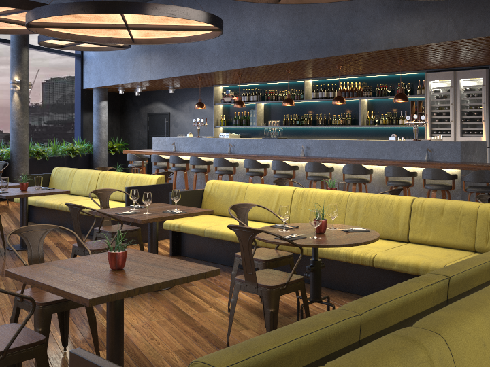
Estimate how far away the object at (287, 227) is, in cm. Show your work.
Opposite edges: (270, 226), (298, 228)
Actual size ~ 23.5 cm
Size in pixels = sqrt((298 - 270)**2 + (228 - 226)**2) = 28 px
Focal length ~ 600 px
Distance from the camera = focal length * actual size / size in pixels = 600 * 23.5 / 28 = 503.6 cm
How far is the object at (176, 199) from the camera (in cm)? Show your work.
Opposite edges: (174, 188), (178, 212)
Actual size ~ 24.1 cm
Size in pixels = sqrt((178 - 174)**2 + (212 - 188)**2) = 24 px
Distance from the camera = focal length * actual size / size in pixels = 600 * 24.1 / 24 = 602.5 cm
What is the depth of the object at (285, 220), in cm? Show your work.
Opposite edges: (284, 205), (284, 231)
Actual size ~ 21.5 cm
Size in pixels = 231 - 205 = 26 px
Distance from the camera = focal length * actual size / size in pixels = 600 * 21.5 / 26 = 496.2 cm
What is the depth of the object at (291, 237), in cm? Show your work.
Opposite edges: (276, 238), (304, 234)
Actual size ~ 21.2 cm
Size in pixels = sqrt((304 - 276)**2 + (238 - 234)**2) = 28 px
Distance from the camera = focal length * actual size / size in pixels = 600 * 21.2 / 28 = 454.3 cm
